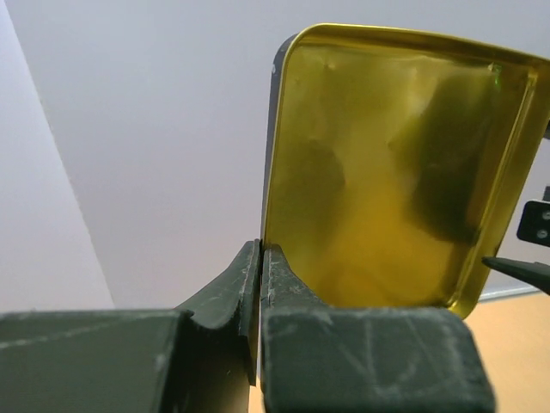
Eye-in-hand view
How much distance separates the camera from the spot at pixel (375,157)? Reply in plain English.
About 160mm.
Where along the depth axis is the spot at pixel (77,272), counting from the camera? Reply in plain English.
About 613mm.
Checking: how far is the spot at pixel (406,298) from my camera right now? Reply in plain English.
209mm from the camera.
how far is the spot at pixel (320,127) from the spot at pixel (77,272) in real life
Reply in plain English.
I'd say 626mm.
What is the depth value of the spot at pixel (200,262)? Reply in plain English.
Estimated at 711mm.
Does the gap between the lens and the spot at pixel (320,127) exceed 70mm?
Yes.
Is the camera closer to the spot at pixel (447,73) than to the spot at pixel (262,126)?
Yes.
